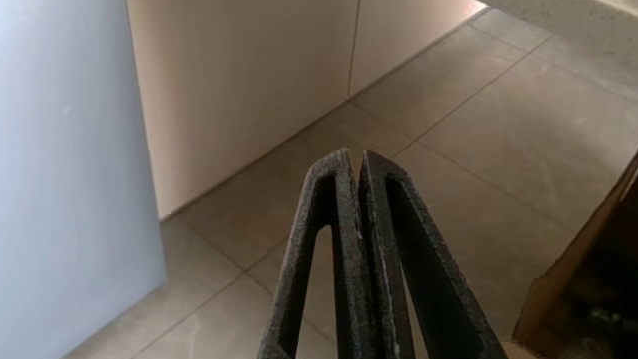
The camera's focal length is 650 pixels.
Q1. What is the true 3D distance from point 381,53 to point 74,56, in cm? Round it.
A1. Around 93 cm

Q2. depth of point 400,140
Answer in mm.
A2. Around 1615 mm

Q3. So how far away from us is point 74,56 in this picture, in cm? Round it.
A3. Around 82 cm

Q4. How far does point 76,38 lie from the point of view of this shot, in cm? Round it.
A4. Around 81 cm

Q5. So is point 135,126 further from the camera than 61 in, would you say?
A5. Nope

